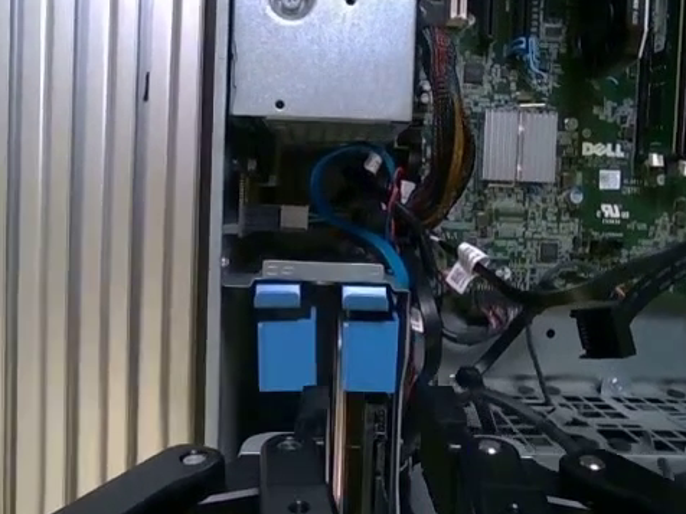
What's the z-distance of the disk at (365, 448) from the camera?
220 mm

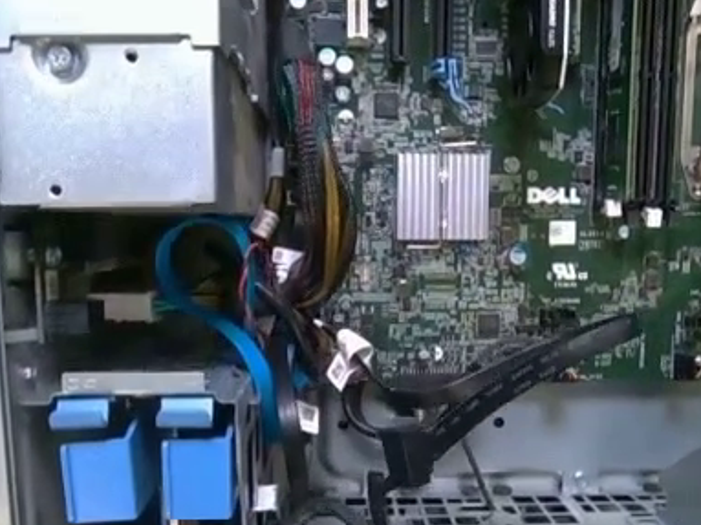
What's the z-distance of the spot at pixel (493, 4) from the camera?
350 mm

